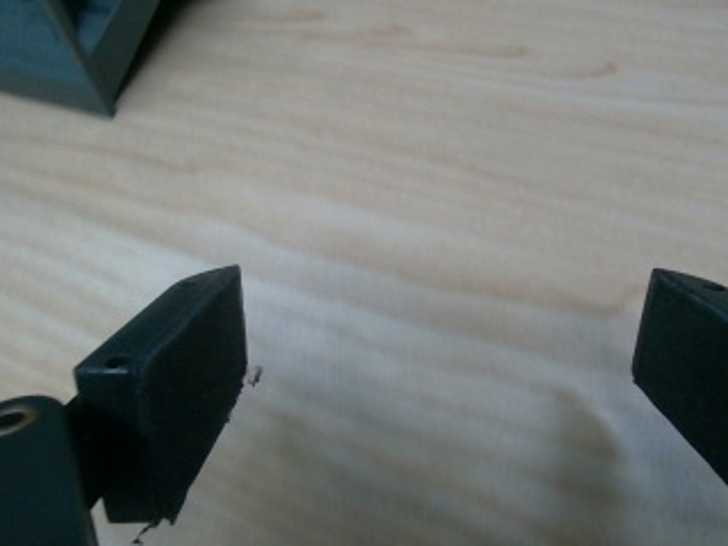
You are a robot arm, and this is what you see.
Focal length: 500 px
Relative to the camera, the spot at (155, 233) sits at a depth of 0.143 metres.
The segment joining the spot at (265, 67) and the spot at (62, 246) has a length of 0.095 metres.
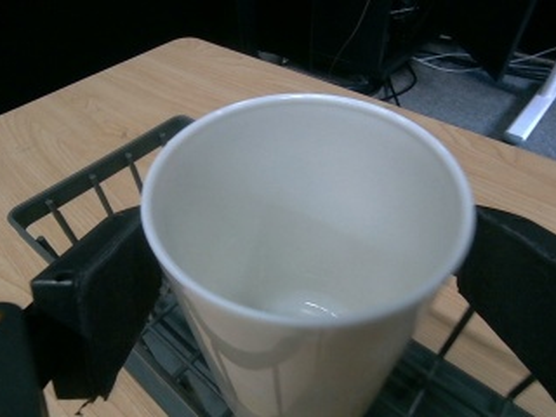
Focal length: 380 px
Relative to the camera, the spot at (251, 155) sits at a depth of 0.118 metres.
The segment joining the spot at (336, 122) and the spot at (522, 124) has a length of 1.540 metres.
